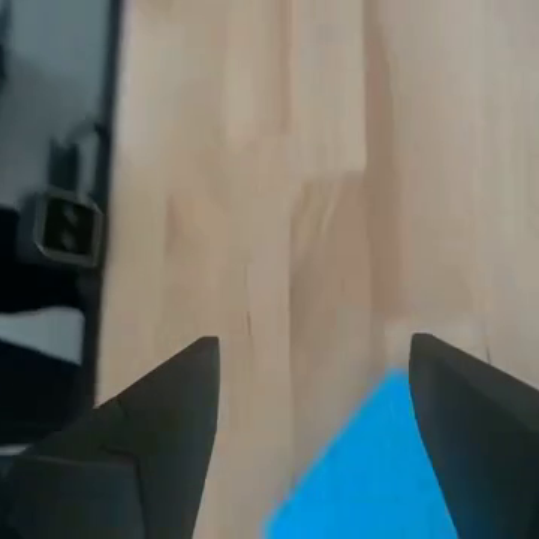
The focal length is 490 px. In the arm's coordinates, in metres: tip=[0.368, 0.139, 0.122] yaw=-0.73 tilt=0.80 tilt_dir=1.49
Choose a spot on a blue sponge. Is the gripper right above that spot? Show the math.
Blue sponge: at (369, 494)
Spot straight below the gripper: (451, 374)
Gap right in the image ~ -0.036 m
Gap up in the image ~ -0.051 m
Image right, in the arm's axes = (cos(yaw), sin(yaw)) = (cos(-0.73), sin(-0.73)) = (0.745, -0.667)
Image up, in the arm's axes = (-sin(yaw), cos(yaw)) = (0.667, 0.745)
Move = gap right * image right + gap up * image up = -0.036 * (0.745, -0.667) + (-0.051) * (0.667, 0.745) = (-0.061, -0.014) m
Target = tip + move = (0.368, 0.139) + (-0.061, -0.014) = (0.307, 0.125) m
Distance to move = sqrt((-0.061)**2 + (-0.014)**2) = 0.063 m
Lined up (within 0.02 m)? 0.063 >= 0.02, so no
